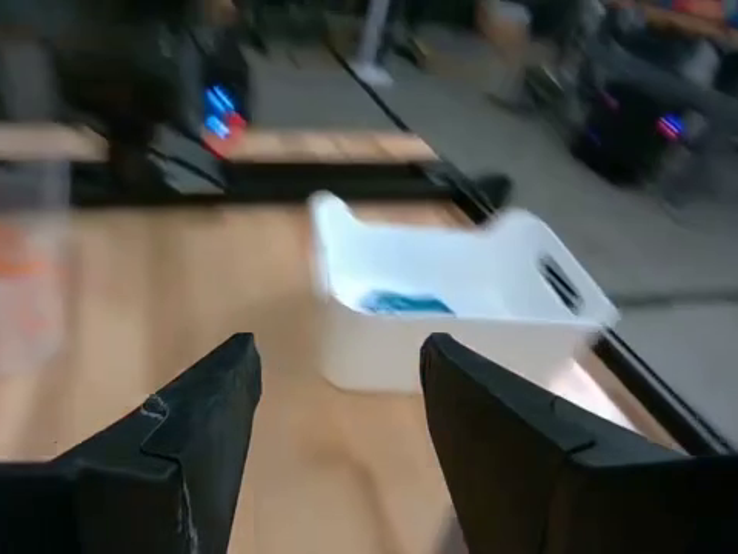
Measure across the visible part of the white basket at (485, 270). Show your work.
Actual size ≈ 19.9 cm
Opposite edges: (317, 292), (601, 292)
Size in pixels = 601 - 317 = 284 px
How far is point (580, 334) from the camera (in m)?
0.321
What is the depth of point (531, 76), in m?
3.835
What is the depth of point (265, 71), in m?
3.649
